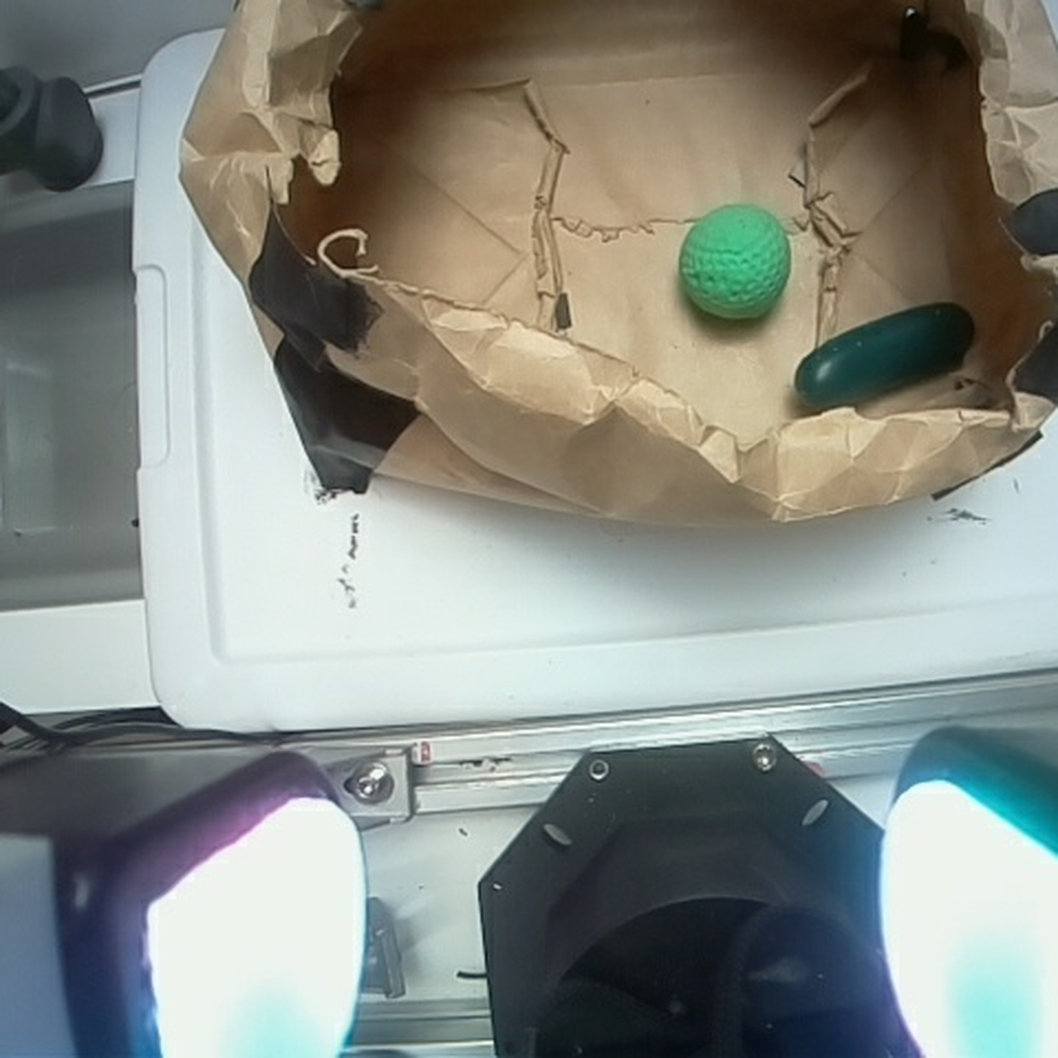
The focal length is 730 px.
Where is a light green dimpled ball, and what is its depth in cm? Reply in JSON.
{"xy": [735, 258], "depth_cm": 25.7}
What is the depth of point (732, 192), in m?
0.289
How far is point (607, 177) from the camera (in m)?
0.288
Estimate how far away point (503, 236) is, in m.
0.286
